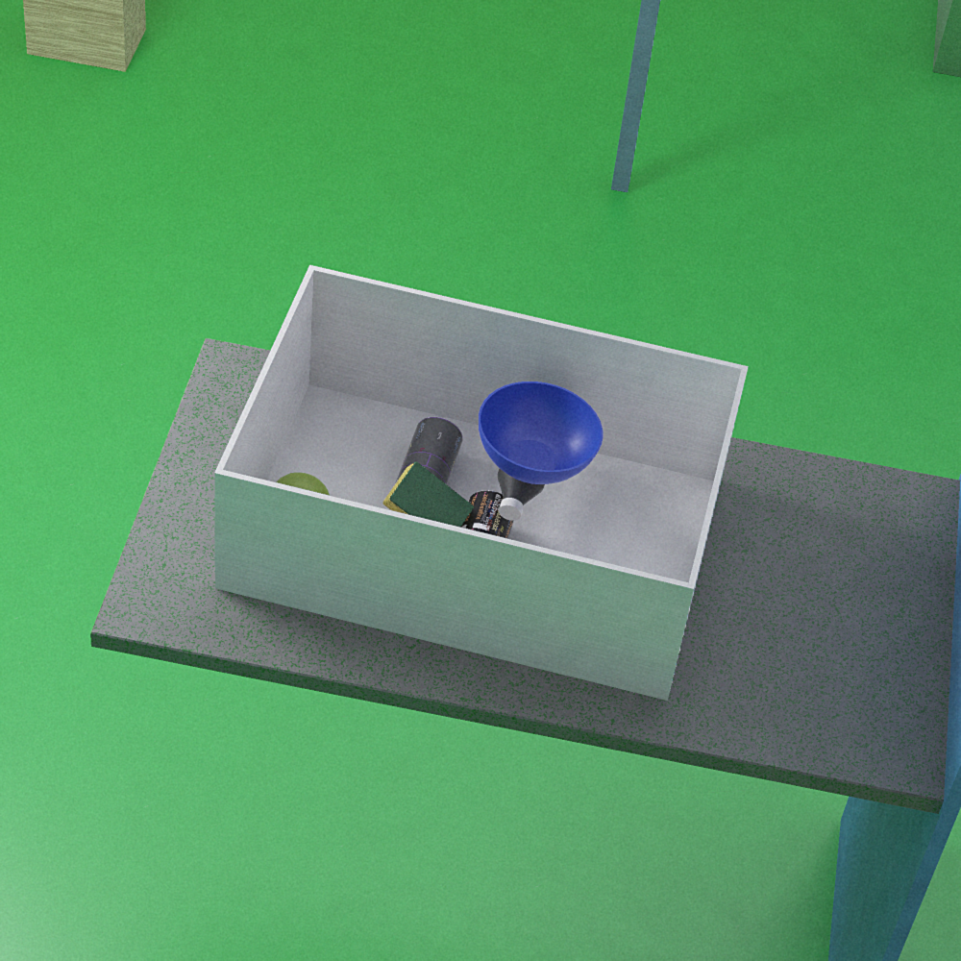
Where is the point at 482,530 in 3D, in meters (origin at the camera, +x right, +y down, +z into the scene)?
(0.003, 0.066, 2.983)

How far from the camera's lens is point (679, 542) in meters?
3.087

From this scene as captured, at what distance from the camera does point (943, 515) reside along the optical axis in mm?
3165

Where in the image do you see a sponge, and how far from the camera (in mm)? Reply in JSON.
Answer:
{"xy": [427, 498], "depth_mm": 2978}

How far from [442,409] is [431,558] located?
16.73 inches

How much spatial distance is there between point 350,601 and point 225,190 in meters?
2.064

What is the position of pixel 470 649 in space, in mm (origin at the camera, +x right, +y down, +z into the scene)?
(-13, 215, 2930)

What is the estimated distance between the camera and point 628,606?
2798 mm

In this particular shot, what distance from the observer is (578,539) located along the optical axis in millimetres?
3075

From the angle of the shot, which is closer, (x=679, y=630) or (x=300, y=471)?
(x=679, y=630)

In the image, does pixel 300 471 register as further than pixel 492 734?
No

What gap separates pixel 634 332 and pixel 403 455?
60.73 inches

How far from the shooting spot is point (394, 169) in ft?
16.064

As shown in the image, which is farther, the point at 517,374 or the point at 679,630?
the point at 517,374

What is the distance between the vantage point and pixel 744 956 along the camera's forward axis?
3649mm

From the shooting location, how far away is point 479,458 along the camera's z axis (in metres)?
3.161

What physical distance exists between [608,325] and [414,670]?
1835 mm

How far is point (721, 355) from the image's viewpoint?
4590mm
